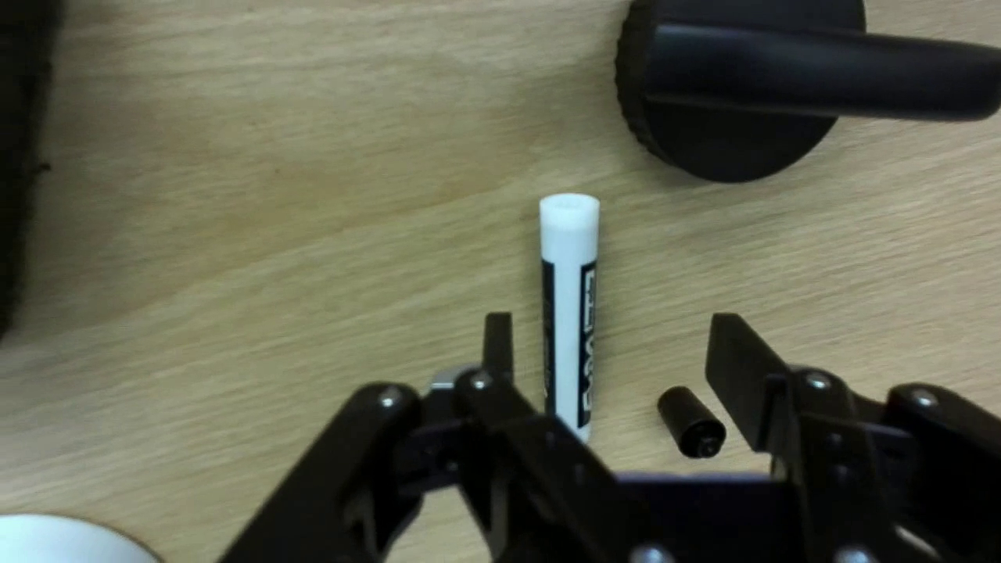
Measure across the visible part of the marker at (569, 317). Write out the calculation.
True span ≈ 1.7 cm
Edges: (543, 317), (594, 317)
Span in pixels = 594 − 543 = 51 px
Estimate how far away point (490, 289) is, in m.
0.196
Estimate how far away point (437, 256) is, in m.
0.188
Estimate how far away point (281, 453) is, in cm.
20.5
